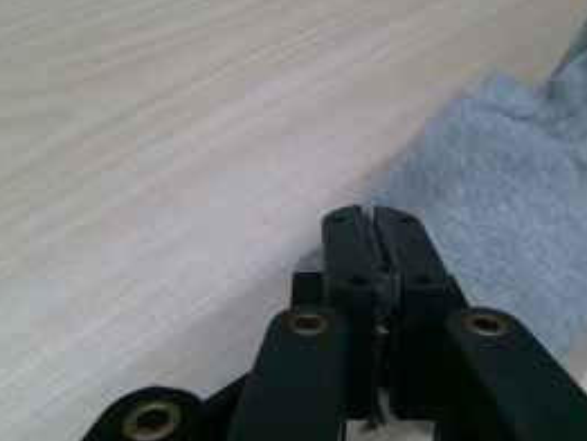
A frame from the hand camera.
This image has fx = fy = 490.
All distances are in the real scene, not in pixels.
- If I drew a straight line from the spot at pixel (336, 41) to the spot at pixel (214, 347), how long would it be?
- roughly 154 millimetres
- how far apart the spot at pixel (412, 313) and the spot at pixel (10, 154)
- roughly 168 millimetres
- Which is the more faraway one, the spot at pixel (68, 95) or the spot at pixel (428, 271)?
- the spot at pixel (68, 95)
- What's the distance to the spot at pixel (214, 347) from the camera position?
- roughly 150 millimetres
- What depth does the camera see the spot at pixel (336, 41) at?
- roughly 231 millimetres
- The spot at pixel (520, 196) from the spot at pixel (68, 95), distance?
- roughly 178 millimetres
